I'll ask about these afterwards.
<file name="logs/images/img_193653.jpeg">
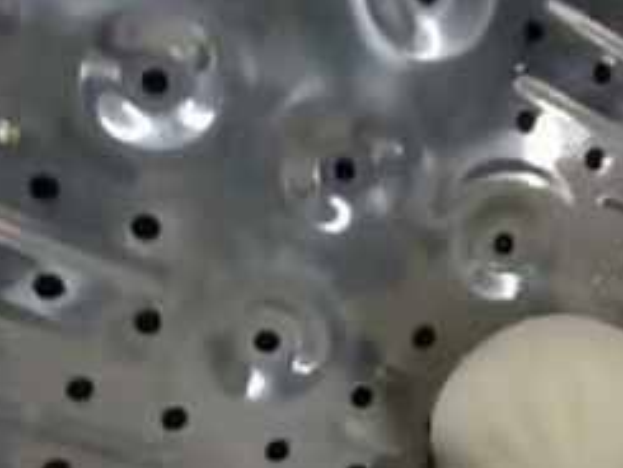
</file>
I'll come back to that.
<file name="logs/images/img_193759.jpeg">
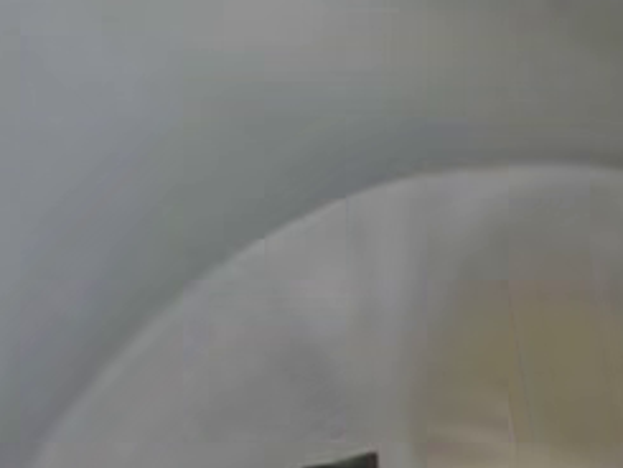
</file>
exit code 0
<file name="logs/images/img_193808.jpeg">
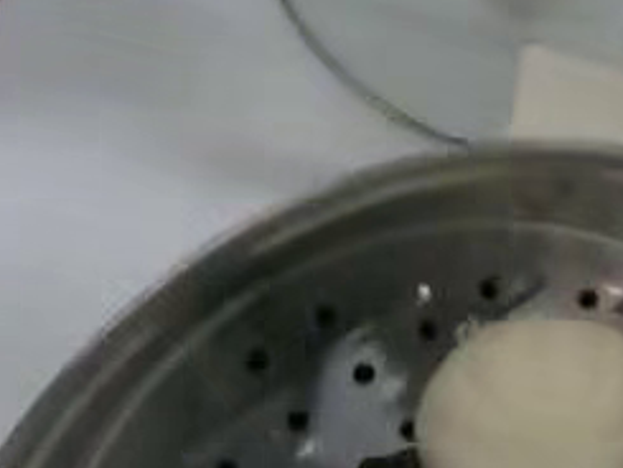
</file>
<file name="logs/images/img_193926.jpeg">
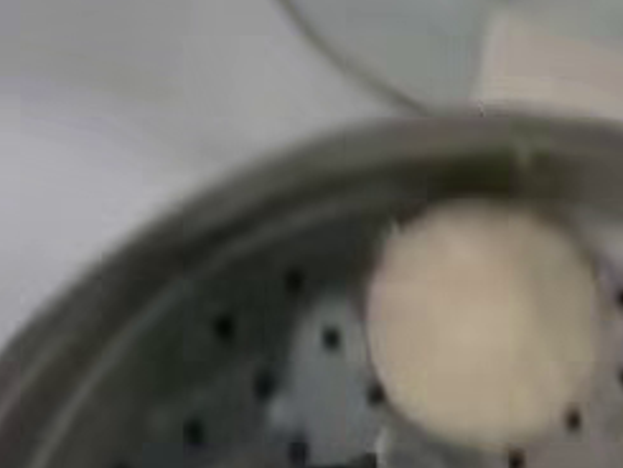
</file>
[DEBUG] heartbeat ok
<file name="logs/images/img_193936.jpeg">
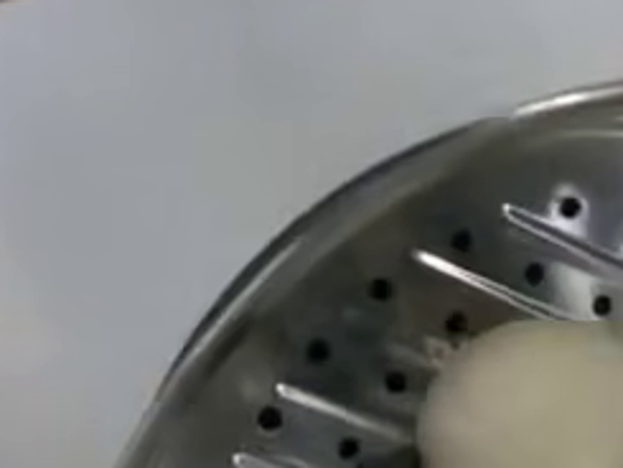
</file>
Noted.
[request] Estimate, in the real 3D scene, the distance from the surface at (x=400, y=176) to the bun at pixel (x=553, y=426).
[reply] roughly 0.086m
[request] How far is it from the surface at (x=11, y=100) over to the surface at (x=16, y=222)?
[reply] I'd say 0.051m.
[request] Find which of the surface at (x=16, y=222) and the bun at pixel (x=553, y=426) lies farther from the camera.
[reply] The surface at (x=16, y=222) is further.
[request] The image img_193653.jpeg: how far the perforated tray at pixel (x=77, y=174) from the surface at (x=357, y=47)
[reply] ~0.076m
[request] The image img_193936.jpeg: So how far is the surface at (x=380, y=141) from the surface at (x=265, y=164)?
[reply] Roughly 0.052m in a straight line.
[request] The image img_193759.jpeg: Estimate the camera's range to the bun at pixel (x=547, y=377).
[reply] 0.242m, roughly.
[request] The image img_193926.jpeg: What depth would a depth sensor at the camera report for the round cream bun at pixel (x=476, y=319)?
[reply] About 0.235m from the camera.
